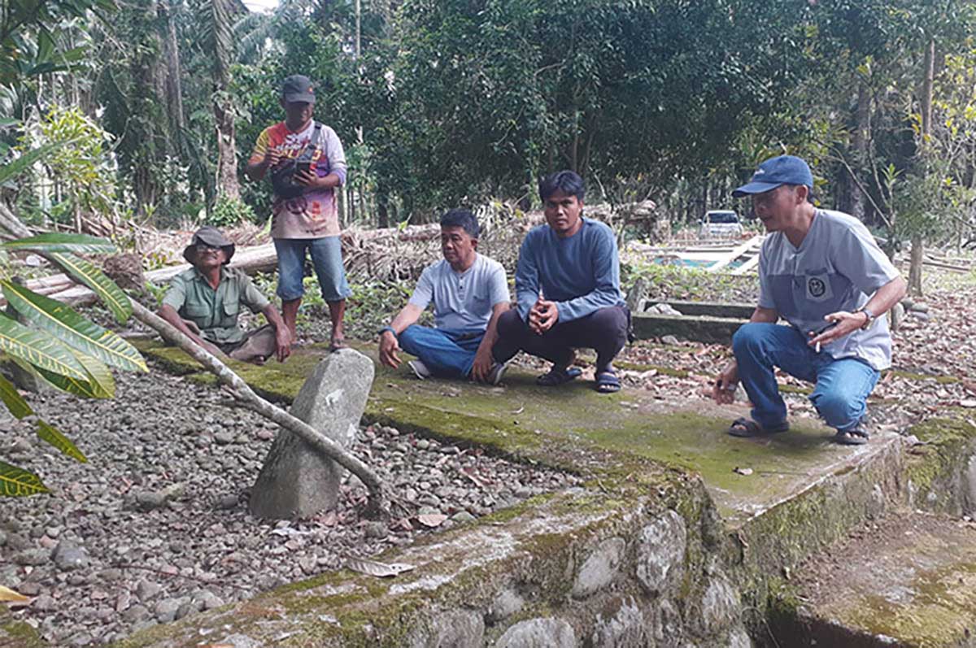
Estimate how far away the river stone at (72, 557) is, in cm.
185.6
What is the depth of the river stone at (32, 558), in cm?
185.9
